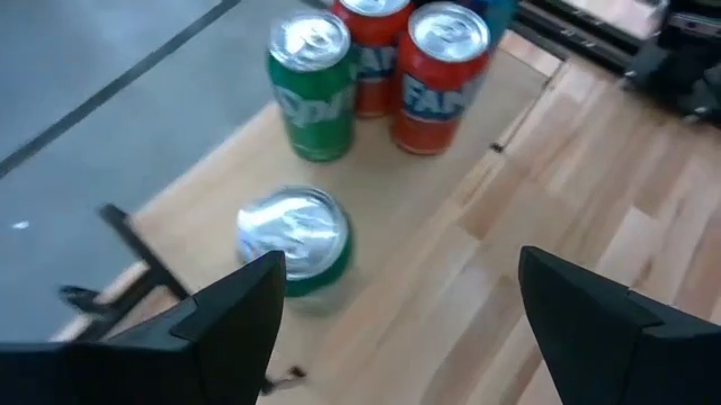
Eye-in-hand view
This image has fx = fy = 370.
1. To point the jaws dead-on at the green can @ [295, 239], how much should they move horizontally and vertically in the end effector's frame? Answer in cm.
left: 4.7 cm; down: 3.0 cm
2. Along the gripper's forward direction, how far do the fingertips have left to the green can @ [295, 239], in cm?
8.5 cm
